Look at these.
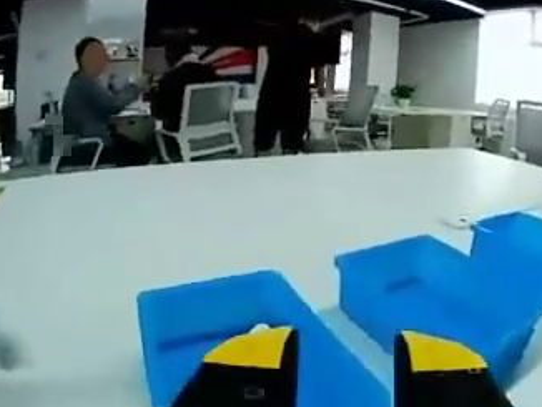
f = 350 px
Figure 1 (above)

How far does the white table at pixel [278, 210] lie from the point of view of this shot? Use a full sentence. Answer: From the viewpoint of this photo, the white table at pixel [278, 210] is 599 millimeters away.
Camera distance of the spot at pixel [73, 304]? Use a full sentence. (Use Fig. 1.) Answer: The range from the camera to the spot at pixel [73, 304] is 324 millimeters.
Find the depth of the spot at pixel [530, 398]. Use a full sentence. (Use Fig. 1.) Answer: Seen from the camera, the spot at pixel [530, 398] lies at a depth of 180 millimeters.
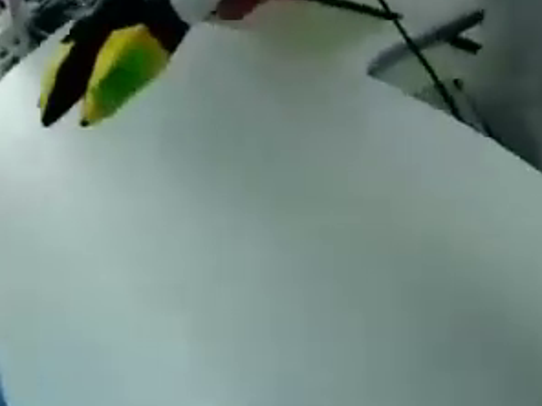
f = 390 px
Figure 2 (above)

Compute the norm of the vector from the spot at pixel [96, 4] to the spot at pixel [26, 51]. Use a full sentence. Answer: A straight line from the spot at pixel [96, 4] to the spot at pixel [26, 51] would be 1309 millimeters long.
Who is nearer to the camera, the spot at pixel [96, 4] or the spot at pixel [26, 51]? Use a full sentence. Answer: Comparing the spot at pixel [96, 4] and the spot at pixel [26, 51], the smaller distance from the camera belongs to the spot at pixel [96, 4].
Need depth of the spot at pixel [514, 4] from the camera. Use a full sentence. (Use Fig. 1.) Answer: The camera depth at the spot at pixel [514, 4] is 3548 millimeters.
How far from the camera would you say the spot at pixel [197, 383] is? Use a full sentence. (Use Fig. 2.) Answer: The depth of the spot at pixel [197, 383] is 153 millimeters.
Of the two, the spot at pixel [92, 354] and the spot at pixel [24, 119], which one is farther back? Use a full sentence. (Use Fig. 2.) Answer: Between the spot at pixel [92, 354] and the spot at pixel [24, 119], the greater distance from the camera belongs to the spot at pixel [24, 119].
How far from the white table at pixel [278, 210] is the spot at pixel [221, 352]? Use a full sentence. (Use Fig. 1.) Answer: As the crow flies, the spot at pixel [221, 352] to the white table at pixel [278, 210] is 504 millimeters.
